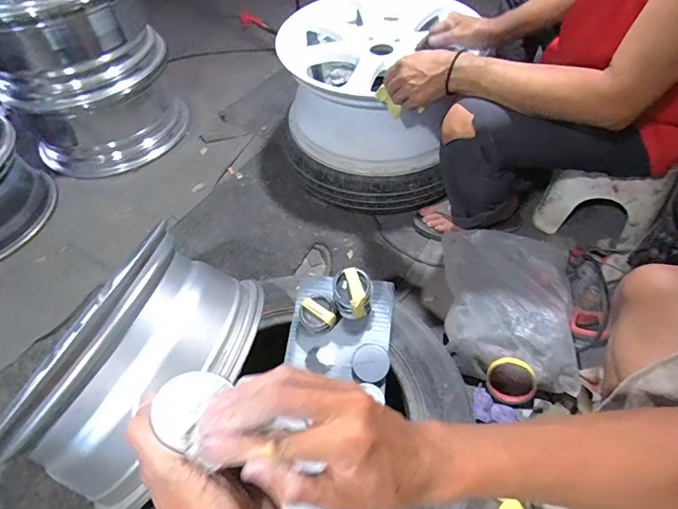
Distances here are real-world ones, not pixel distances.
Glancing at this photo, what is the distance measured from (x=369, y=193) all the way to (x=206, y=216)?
1.443 feet

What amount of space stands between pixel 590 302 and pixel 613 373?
34.6cm

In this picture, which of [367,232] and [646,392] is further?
[367,232]

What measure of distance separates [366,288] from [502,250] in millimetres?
332

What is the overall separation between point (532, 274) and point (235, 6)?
1.741 m

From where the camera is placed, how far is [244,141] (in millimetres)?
1299

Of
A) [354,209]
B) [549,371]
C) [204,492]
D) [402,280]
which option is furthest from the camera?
[354,209]

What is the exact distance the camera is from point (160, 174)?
122.8 cm

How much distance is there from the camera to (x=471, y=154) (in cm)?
71.7

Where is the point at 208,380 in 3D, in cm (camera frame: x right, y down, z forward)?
(-9.5, 9.1, 31.1)

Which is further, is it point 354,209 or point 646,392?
point 354,209

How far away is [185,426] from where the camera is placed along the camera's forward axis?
0.909 feet

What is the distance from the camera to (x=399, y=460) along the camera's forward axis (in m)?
0.280

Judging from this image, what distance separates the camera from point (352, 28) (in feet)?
3.363

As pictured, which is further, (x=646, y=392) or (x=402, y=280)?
(x=402, y=280)

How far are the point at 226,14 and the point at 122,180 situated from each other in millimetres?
1078

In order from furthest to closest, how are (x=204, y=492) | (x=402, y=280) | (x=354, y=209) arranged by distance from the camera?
(x=354, y=209) → (x=402, y=280) → (x=204, y=492)

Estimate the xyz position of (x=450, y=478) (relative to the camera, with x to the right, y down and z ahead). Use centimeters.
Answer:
(7.6, 15.4, 29.5)

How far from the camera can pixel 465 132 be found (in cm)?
67.6

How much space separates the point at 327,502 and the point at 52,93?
1.275 metres

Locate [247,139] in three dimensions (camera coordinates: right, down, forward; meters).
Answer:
(-0.280, -0.351, 1.307)

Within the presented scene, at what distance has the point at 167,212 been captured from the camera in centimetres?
114.3

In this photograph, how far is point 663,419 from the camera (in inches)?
12.68
